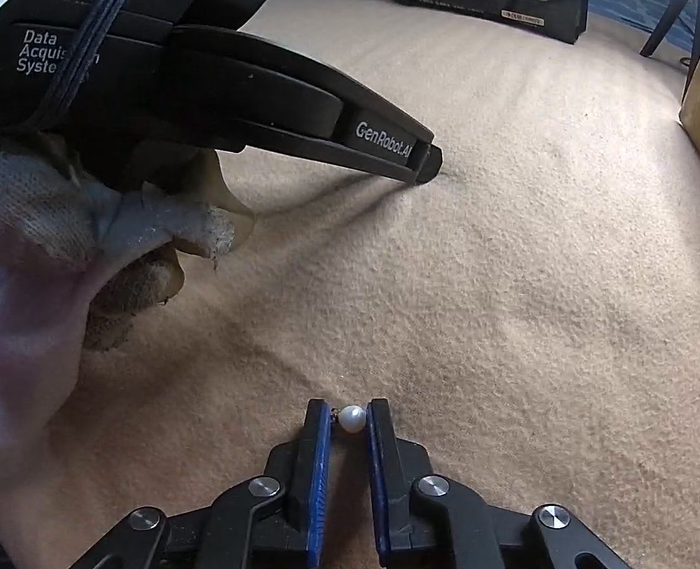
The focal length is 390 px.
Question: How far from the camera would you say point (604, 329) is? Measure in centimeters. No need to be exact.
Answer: 12

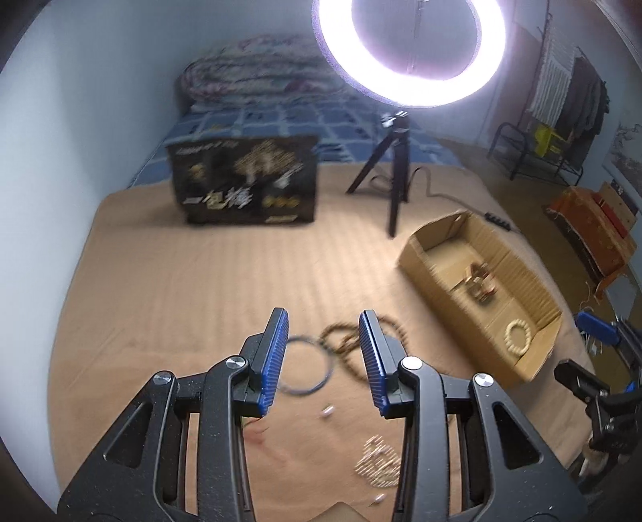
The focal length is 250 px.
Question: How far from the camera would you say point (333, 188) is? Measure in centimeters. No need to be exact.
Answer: 48

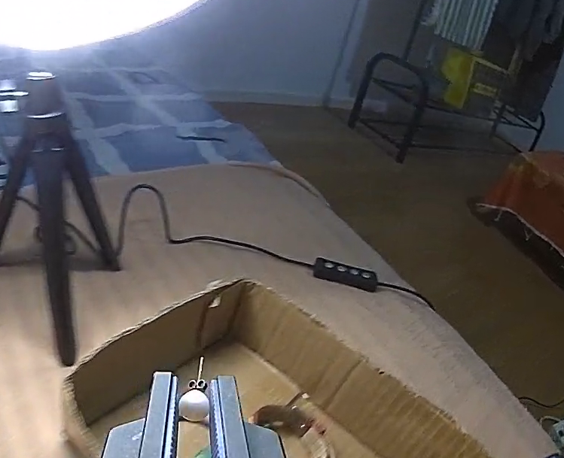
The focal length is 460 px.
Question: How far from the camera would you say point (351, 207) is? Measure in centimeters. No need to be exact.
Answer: 140

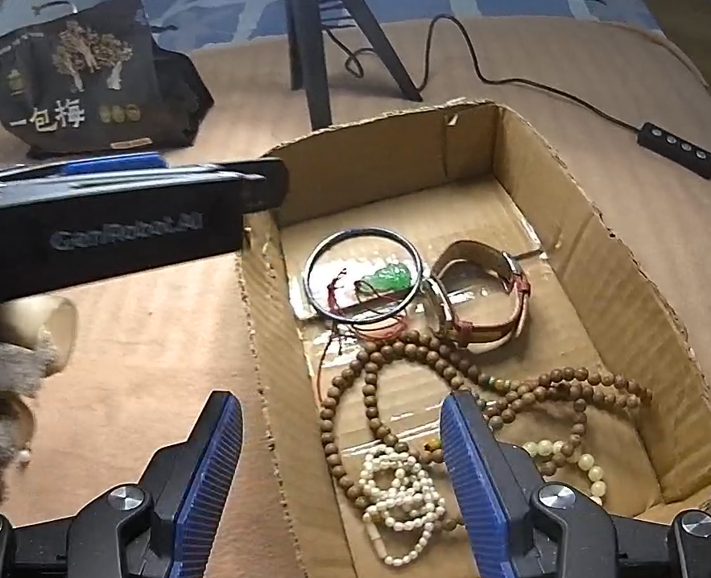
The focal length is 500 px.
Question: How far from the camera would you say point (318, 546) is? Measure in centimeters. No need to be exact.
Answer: 17

